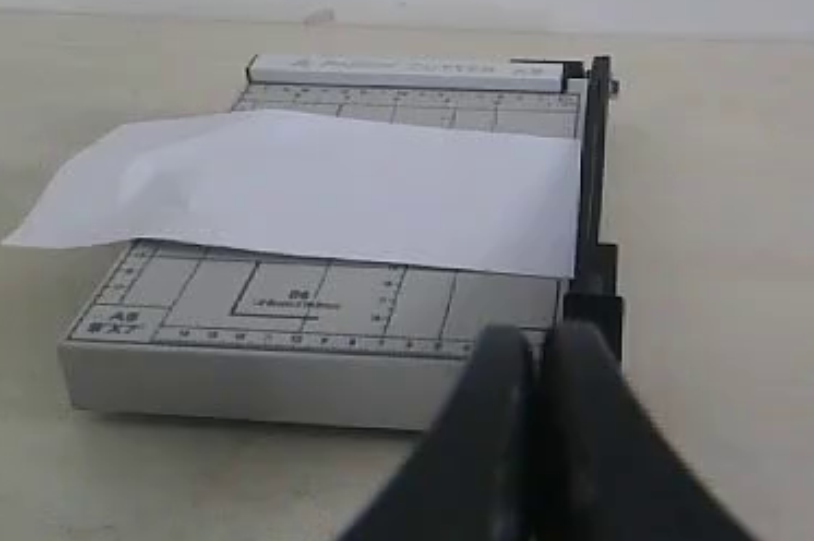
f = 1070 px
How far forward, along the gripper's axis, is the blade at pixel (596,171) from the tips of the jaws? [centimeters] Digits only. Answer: 32.3
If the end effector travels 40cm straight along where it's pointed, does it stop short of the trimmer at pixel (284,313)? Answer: nope
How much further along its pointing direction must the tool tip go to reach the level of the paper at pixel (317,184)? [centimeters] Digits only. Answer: 32.1
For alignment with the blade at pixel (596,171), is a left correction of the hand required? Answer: nope
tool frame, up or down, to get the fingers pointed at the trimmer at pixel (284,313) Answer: down
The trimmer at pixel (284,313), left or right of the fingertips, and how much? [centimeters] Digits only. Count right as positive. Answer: -8.9
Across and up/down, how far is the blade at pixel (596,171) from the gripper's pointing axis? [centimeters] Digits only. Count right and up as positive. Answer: [2.8, -11.3]
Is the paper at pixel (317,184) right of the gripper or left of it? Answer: left
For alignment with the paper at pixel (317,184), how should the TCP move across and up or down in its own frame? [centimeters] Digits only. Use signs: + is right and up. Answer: [-9.2, -11.7]
